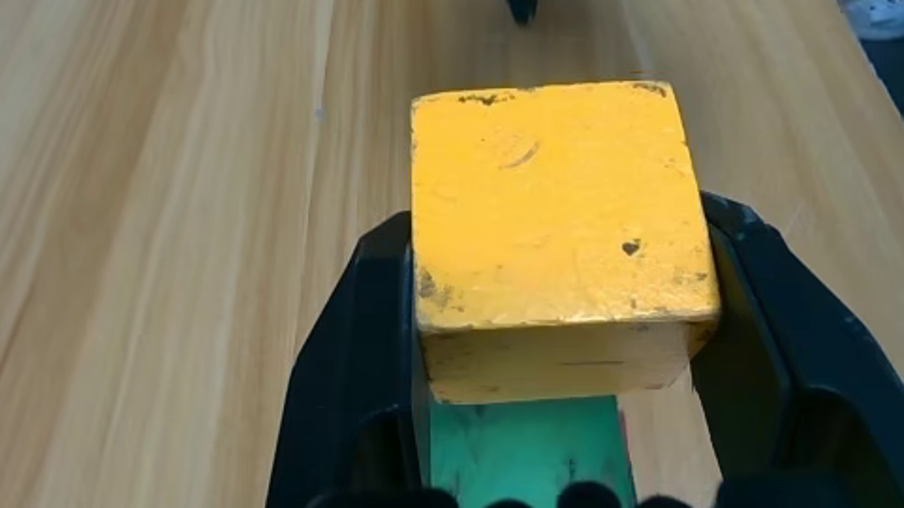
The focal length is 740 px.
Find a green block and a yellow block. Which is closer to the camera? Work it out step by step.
Green block: at (497, 452), depth: about 14.6 cm
Yellow block: at (568, 277), depth: about 10.0 cm
Compare the depths: 10.0 < 14.6
Answer: yellow block
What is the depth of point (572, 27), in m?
0.334
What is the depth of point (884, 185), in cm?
26.2
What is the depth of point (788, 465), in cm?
8.4
